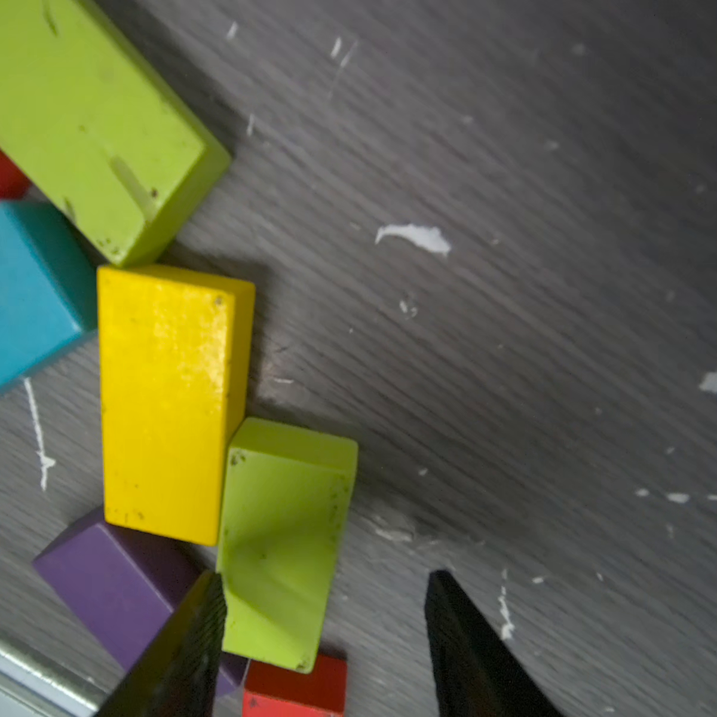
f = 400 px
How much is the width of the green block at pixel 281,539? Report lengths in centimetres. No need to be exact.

Approximately 3 centimetres.

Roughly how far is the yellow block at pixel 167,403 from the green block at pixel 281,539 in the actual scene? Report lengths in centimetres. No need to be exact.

The distance is about 4 centimetres.

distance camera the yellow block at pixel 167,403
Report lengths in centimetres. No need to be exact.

Looks like 9 centimetres.

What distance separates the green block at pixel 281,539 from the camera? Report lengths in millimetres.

Close to 96 millimetres.

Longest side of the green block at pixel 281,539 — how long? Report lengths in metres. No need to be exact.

About 0.06 metres, I think.

